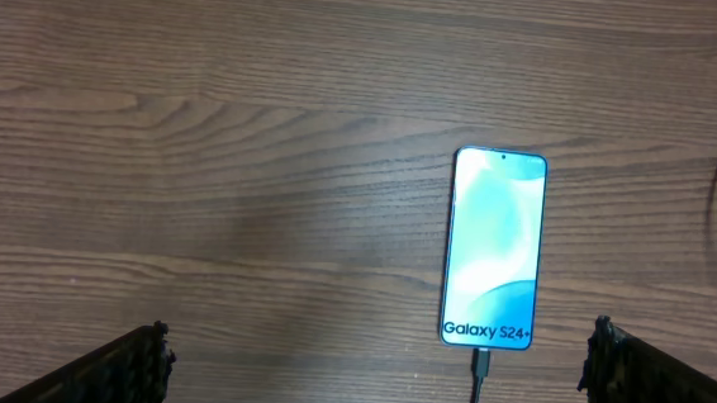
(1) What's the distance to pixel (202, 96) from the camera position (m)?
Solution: 0.323 m from the camera.
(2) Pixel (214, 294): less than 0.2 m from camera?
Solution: no
